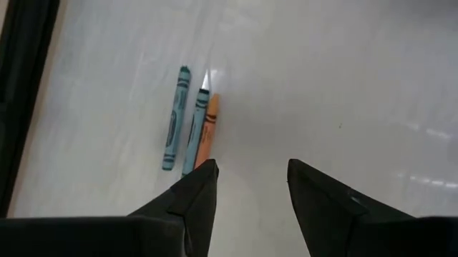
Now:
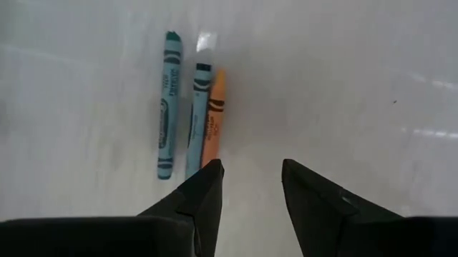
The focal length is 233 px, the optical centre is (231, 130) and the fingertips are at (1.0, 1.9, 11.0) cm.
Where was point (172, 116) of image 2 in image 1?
[179, 123]
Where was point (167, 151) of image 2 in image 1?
[171, 149]
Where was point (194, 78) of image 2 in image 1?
[196, 98]
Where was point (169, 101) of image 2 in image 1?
[178, 112]
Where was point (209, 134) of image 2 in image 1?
[203, 138]
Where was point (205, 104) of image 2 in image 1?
[202, 117]
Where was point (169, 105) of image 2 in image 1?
[177, 115]
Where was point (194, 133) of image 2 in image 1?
[192, 137]
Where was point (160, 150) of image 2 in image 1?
[166, 148]
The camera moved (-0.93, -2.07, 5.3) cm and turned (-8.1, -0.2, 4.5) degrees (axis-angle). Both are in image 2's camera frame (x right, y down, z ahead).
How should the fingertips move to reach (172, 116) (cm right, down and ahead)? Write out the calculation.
Match in image 1: (179, 123)
Lens distortion: small
Without the rotation = (179, 123) rotated by (8.1, 0.2, -4.5) degrees = (177, 94)
Shift in y = 94 - 116 = -22 px
Pixels from centre = 94 - 130 = -36 px
Depth = (focal length × move down - pixels from centre × move ahead) / shift = (233 × (-2.07) - (-36) × 5.3) / (-22) = (-482.31 - (-190.8)) / (-22) = -291.51 / (-22) = 13.3 cm
Right of the camera = (x - centre x) × depth / focal length = (172 - 231) × 13.3 / 233 = -3.4 cm
Down from the camera = (y - centre y) × depth / focal length = (116 - 130) × 13.3 / 233 = -0.8 cm
From the fingertips = (right, down, depth) - fingertips = (-3.4, -0.8, 13.3) - (1.0, 1.9, 11.0) = (-4.4, -2.7, 2.3) cm
Would the fingertips close on that exact spot? no
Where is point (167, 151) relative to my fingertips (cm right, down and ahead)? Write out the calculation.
Match in image 1: (171, 149)
Lens distortion: small
Without the rotation = (171, 149) rotated by (8.1, 0.2, -4.5) degrees = (172, 121)
Shift in y = 121 - 151 = -30 px
Pixels from centre = 121 - 130 = -9 px
Depth = (focal length × move down - pixels from centre × move ahead) / shift = (233 × (-2.07) - (-9) × 5.3) / (-30) = (-482.31 - (-47.7)) / (-30) = -434.61 / (-30) = 14.5 cm
Right of the camera = (x - centre x) × depth / focal length = (167 - 231) × 14.5 / 233 = -4.0 cm
Down from the camera = (y - centre y) × depth / focal length = (151 - 130) × 14.5 / 233 = 1.3 cm
From the fingertips = (right, down, depth) - fingertips = (-4.0, 1.3, 14.5) - (1.0, 1.9, 11.0) = (-5.0, -0.6, 3.5) cm
Would the fingertips close on that exact spot? no
